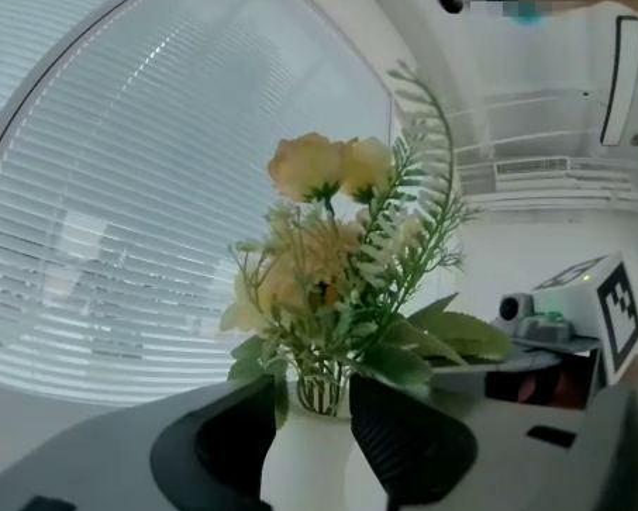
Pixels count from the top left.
Operator: What's the z-distance of point (461, 162) from the camera, in cm? Round it. Format: JSON
Robot: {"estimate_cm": 277}
Operator: Compared with point (193, 159), is point (495, 230) closer to the camera? Format: JSON
Robot: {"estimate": false}
Operator: From this vantage point, how far off is point (455, 117), in cm? Round it. Format: JSON
Robot: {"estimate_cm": 216}
Operator: I want to know how far point (216, 292) is from the camera. I need it in cm. Round it. Format: JSON
Robot: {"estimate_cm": 43}
Operator: how far away is point (202, 286) from the camera in this shot
I need it in cm. Round it. Format: JSON
Robot: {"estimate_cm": 41}
